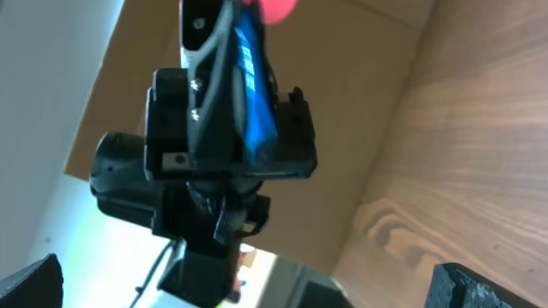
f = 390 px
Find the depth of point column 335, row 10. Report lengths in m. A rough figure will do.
0.99

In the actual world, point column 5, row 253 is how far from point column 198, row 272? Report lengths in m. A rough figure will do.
2.32

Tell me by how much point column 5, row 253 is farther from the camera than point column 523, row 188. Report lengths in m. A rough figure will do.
1.55

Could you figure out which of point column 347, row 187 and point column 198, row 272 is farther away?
point column 347, row 187

